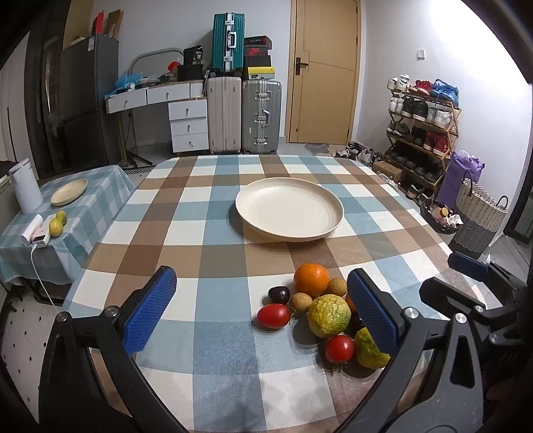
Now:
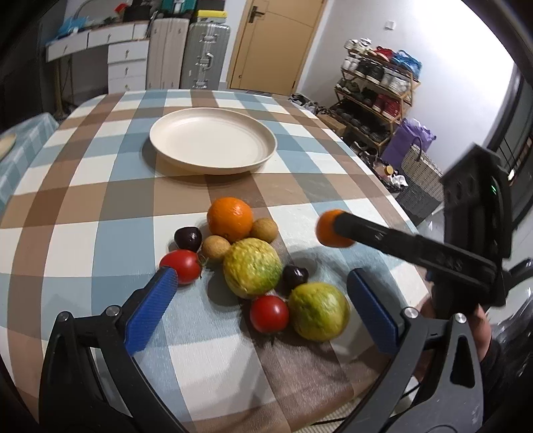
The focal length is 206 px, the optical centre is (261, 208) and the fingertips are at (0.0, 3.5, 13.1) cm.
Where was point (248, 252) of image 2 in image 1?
[328, 304]
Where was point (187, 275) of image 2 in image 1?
[280, 322]
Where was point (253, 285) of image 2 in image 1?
[331, 327]
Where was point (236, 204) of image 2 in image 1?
[317, 269]
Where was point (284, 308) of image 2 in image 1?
[351, 344]
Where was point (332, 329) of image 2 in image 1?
[384, 358]
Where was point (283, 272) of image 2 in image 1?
[351, 318]
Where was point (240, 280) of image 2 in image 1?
[321, 324]
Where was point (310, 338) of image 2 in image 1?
[368, 366]
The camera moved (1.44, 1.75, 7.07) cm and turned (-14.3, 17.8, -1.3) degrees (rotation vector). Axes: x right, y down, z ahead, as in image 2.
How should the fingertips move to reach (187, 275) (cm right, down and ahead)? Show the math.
Same point in image 1: (280, 322)
Lens distortion: too large to triangulate
Depth ≈ 16.6 cm
Right of the camera ≈ -6.5 cm
Down from the camera ≈ 5.9 cm
Offset = (right, down, depth) − fingertips = (-6.5, 5.9, 16.6) − (0.0, 3.5, 13.1) = (-6.5, 2.4, 3.5) cm
Between the fingers? no
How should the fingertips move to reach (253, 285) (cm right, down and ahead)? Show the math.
Same point in image 1: (331, 327)
Lens distortion: too large to triangulate
Depth ≈ 15.9 cm
Right of the camera ≈ -0.6 cm
Down from the camera ≈ 6.2 cm
Offset = (right, down, depth) − fingertips = (-0.6, 6.2, 15.9) − (0.0, 3.5, 13.1) = (-0.6, 2.7, 2.8) cm
Between the fingers? no
